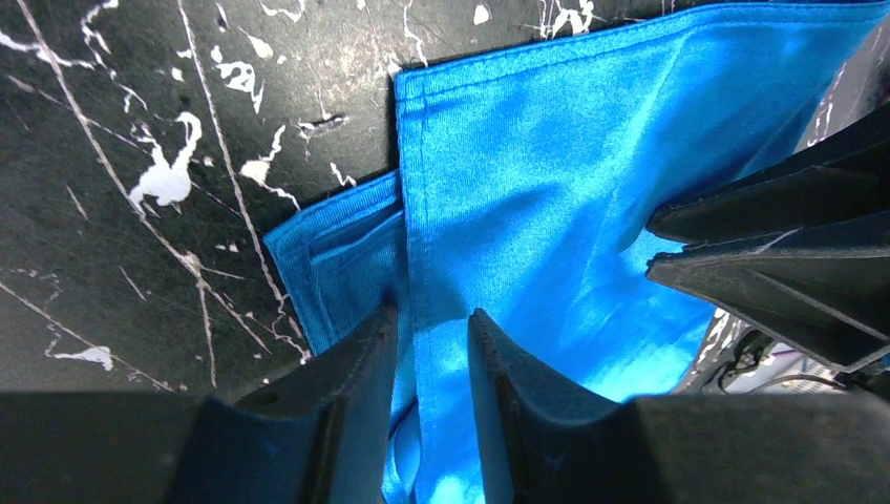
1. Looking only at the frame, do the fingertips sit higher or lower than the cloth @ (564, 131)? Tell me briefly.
In the frame, the fingertips appear lower than the cloth @ (564, 131).
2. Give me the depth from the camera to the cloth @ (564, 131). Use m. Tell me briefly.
About 0.14 metres from the camera.
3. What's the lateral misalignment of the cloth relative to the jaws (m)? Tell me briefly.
Maybe 0.04 metres to the right.
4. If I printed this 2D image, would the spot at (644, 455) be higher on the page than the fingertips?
No.
